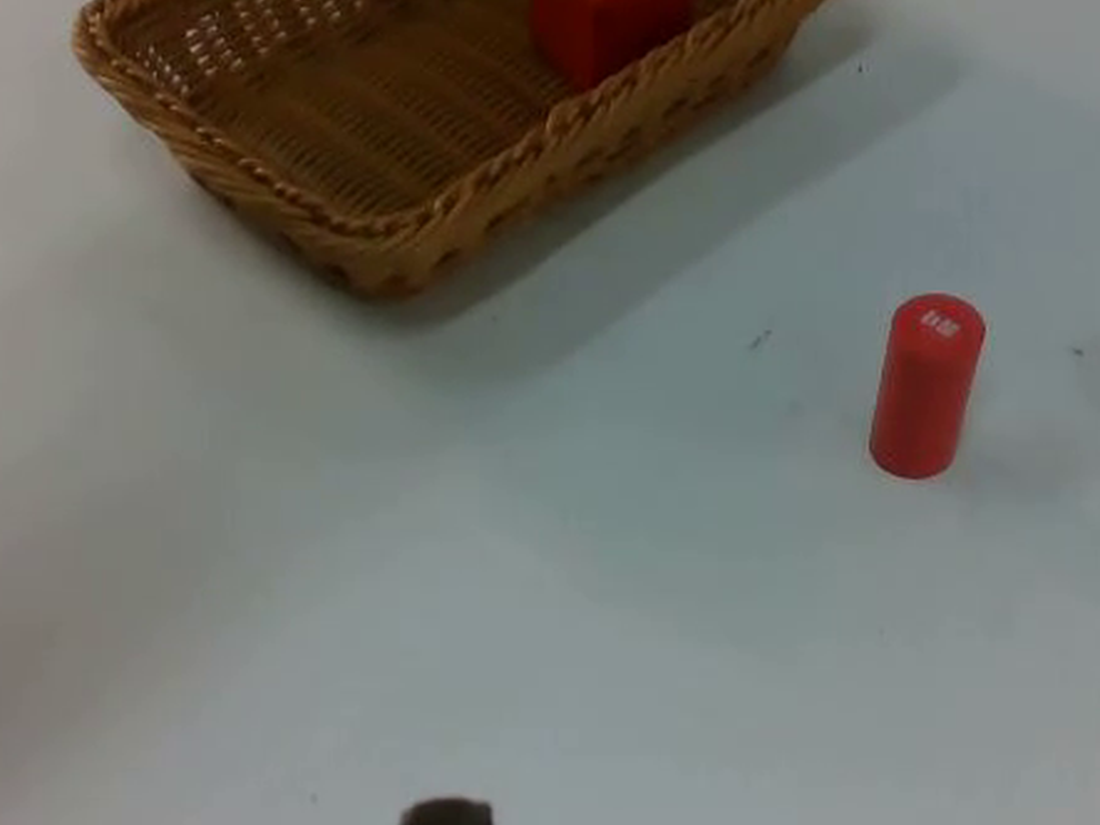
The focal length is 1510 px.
Prompt: Would the red cylinder turn out too wide for fingers spreading to 0.6 inches?
Response: yes

Prompt: Which horizontal direction does the red cylinder take toward the basket at (336,65) in this image, right or left?
Response: left

Prompt: Compared with the basket at (336,65), is the red cylinder down or up in the picture?
Response: down

